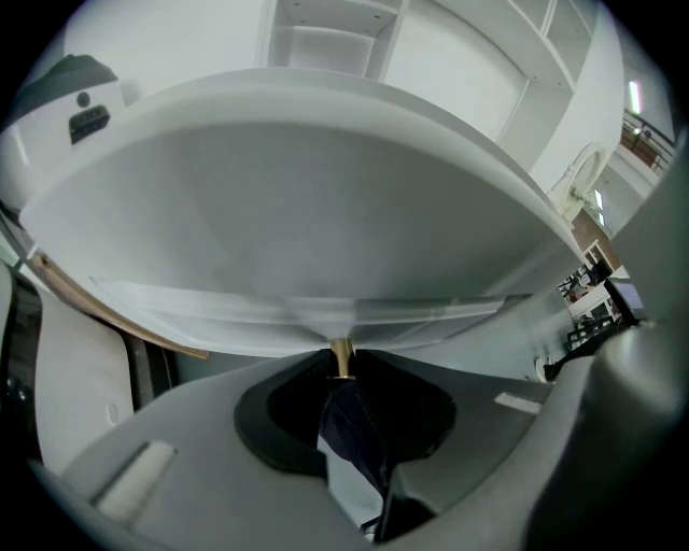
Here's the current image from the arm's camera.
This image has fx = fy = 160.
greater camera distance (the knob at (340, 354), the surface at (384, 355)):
knob at (340, 354)
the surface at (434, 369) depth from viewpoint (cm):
5.8
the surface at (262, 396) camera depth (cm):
4.5
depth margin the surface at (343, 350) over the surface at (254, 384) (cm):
4.8
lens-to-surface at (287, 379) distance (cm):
5.8
